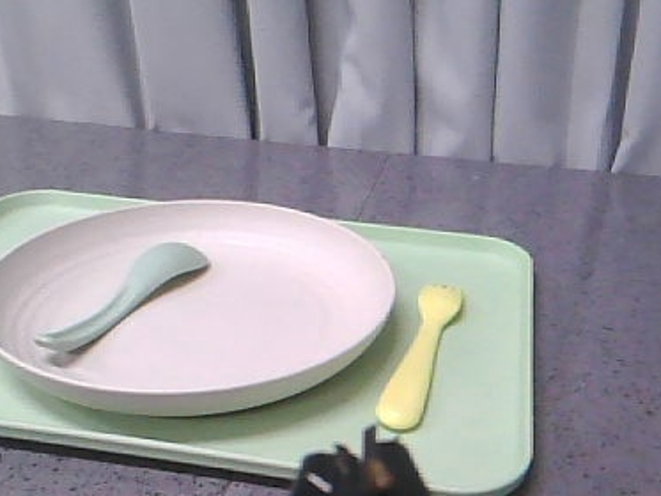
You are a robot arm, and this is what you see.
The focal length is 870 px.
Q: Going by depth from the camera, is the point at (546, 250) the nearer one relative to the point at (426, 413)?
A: No
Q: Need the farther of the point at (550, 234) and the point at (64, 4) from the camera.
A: The point at (64, 4)
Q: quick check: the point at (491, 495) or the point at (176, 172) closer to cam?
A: The point at (491, 495)
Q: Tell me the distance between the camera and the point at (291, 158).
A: 77.6 cm
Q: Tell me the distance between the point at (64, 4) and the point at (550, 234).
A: 48.6 cm
